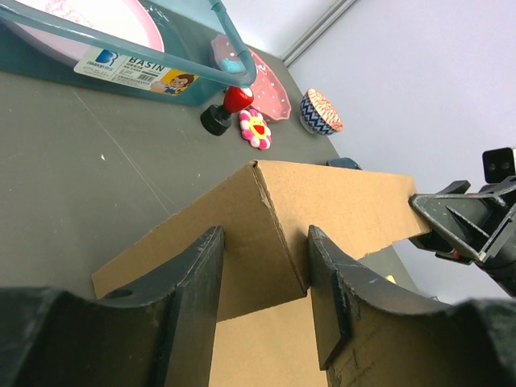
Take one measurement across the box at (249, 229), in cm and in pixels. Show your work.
True size ≈ 6.0 cm
Opposite edges: (224, 180), (288, 302)
Size in pixels = sqrt((288 - 224)^2 + (302 - 180)^2) = 138 px
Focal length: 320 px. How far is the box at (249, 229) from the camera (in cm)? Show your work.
Distance = focal length * true size / size in pixels = 320 * 6.0 / 138 = 13.9 cm
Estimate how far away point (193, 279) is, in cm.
8.9
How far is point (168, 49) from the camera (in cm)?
47.1
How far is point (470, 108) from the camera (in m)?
0.648
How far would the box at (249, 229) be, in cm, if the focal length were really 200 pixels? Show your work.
Distance = focal length * true size / size in pixels = 200 * 6.0 / 138 = 8.7 cm
